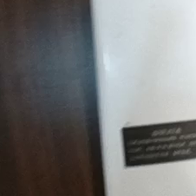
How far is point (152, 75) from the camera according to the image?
0.111 m

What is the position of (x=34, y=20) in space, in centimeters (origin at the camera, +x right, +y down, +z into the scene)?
(-3.0, -3.7, 13.3)

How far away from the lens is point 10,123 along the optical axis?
134mm

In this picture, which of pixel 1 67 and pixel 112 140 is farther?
pixel 1 67

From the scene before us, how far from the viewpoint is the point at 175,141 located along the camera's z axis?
111mm

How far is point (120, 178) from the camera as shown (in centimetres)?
11.3

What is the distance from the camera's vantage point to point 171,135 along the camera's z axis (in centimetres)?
11.1

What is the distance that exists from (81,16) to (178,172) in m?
0.081

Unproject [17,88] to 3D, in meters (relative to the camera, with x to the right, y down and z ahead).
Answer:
(-0.038, -0.005, 0.133)

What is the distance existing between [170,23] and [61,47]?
5.1 cm

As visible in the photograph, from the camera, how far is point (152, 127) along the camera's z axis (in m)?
0.111

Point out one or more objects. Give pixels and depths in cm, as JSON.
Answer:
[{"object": "remote control", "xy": [159, 88], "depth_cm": 11.1}]

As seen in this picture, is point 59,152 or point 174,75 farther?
point 59,152

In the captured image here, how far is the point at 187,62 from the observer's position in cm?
11.1

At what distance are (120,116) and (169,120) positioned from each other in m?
0.019

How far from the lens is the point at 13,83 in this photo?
13.3 centimetres
